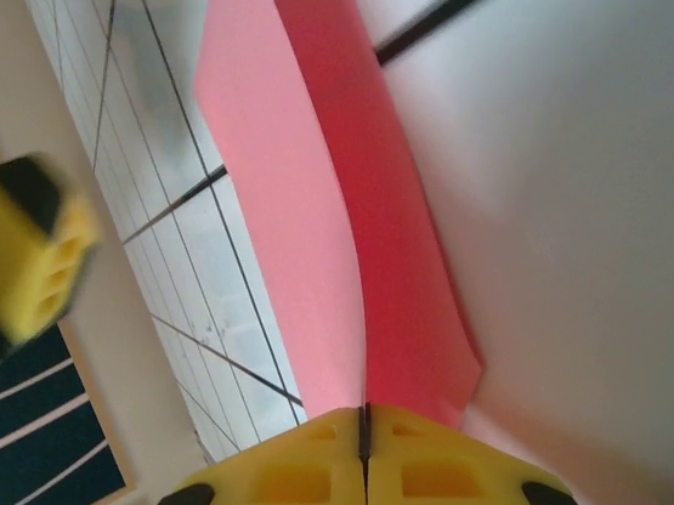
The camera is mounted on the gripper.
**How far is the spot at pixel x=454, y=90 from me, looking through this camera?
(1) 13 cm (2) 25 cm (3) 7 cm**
(3) 7 cm

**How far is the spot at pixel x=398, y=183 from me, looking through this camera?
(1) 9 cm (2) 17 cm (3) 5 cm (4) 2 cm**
(1) 9 cm

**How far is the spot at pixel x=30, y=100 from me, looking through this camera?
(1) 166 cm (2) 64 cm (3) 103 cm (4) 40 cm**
(2) 64 cm

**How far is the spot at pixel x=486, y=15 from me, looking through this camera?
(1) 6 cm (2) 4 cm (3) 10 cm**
(1) 6 cm

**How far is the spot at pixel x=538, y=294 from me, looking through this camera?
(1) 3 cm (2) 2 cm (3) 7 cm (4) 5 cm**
(3) 7 cm

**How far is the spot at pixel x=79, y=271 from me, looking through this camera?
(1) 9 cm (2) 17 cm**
(2) 17 cm

